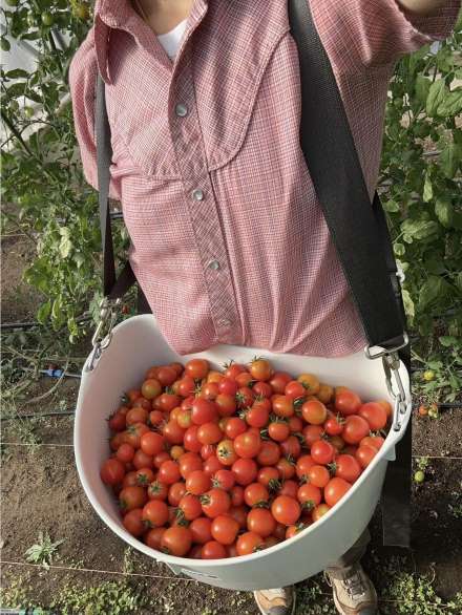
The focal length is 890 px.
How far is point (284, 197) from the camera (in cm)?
94.3
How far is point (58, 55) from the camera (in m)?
1.489
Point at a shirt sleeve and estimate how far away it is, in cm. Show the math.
Location: (86, 110)
Edges: (88, 30), (97, 188)
Apparent size = √((97 - 88)² + (188 - 30)²) = 158 px
Real size ≈ 19.2 cm
Depth = focal length × real size / apparent size = 890 × 19.2 / 158 = 108.2 cm
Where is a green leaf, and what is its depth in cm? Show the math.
Location: (418, 230)
Edges: (402, 232), (438, 227)
Apparent size = √((438 - 402)² + (232 - 227)²) = 36 px
Real size ≈ 5.4 cm
Depth = focal length × real size / apparent size = 890 × 5.4 / 36 = 133.5 cm
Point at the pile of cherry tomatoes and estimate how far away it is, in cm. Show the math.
Location: (235, 456)
Edges: (101, 476), (386, 428)
Apparent size = √((386 - 101)² + (476 - 428)²) = 289 px
Real size ≈ 37.2 cm
Depth = focal length × real size / apparent size = 890 × 37.2 / 289 = 114.6 cm
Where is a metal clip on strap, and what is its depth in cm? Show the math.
Location: (103, 329)
Edges: (90, 370), (112, 299)
Apparent size = √((112 - 90)² + (370 - 299)²) = 74 px
Real size ≈ 9.7 cm
Depth = focal length × real size / apparent size = 890 × 9.7 / 74 = 116.7 cm
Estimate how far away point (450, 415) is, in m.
1.567
